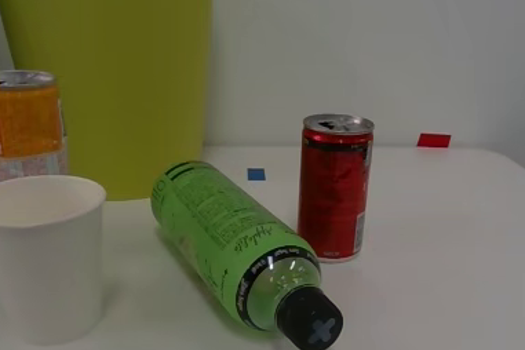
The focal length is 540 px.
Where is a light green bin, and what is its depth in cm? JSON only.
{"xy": [104, 51], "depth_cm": 43.9}
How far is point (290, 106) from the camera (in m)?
0.670
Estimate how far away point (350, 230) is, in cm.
40.9
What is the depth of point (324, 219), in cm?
40.1
